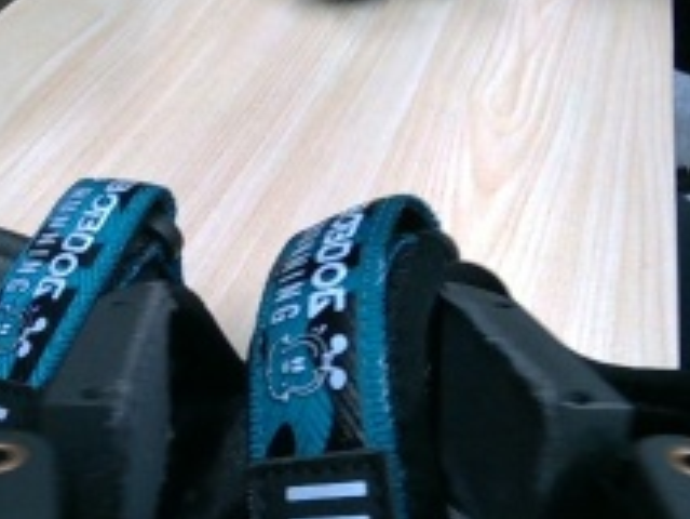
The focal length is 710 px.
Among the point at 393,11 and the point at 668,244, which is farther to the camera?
the point at 393,11

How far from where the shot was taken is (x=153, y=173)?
22.3 centimetres

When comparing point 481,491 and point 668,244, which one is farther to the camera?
point 668,244

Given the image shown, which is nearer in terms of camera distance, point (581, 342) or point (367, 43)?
point (581, 342)

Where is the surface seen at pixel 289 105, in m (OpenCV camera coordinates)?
(-0.021, -0.057, 0.265)

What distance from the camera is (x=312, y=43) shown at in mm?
295

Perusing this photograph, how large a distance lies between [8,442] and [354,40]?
0.268 meters

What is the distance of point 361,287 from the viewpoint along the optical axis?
93 millimetres

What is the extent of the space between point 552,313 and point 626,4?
235 mm

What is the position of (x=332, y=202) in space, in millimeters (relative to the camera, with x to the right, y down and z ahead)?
(-5, -19, 238)

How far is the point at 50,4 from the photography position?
26.7 centimetres

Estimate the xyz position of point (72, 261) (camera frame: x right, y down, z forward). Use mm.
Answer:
(-43, 0, 106)

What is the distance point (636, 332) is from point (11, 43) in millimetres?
236

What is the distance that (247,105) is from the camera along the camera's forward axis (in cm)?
25.8

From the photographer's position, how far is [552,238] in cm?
25.6

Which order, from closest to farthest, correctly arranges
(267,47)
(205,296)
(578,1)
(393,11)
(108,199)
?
(108,199), (205,296), (267,47), (393,11), (578,1)

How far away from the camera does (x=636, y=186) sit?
0.289 metres

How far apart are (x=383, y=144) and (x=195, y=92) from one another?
0.071 m

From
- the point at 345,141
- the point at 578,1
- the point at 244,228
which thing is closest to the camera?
the point at 244,228

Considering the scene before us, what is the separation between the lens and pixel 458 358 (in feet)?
0.305

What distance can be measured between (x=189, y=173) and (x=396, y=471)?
0.161 metres

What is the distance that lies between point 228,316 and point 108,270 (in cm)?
9.2

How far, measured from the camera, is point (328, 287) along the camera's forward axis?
94 mm
